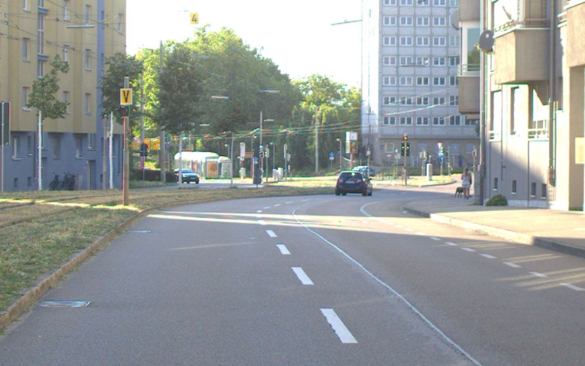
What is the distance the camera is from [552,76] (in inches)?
1791

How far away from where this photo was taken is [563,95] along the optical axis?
46.5 meters

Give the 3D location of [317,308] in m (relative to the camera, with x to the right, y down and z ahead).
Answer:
(0.24, 1.20, 17.67)

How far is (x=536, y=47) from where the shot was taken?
4548cm

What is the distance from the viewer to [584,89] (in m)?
43.3

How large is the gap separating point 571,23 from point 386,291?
85.3 feet

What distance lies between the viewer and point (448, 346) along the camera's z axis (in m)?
14.4

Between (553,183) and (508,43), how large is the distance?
7844 millimetres

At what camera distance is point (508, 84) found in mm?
56062

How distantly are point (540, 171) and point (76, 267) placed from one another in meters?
29.2

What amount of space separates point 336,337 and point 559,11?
104 feet

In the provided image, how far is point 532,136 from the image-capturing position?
170ft

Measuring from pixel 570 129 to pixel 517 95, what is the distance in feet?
29.5

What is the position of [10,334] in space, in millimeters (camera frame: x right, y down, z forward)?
(-2241, 1191, 14552)

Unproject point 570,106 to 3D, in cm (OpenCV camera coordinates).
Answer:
(677, -184, 4484)

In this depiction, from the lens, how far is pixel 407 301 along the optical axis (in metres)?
18.6

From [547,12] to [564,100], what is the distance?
2394 millimetres

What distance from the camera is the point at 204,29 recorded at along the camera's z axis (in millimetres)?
56060
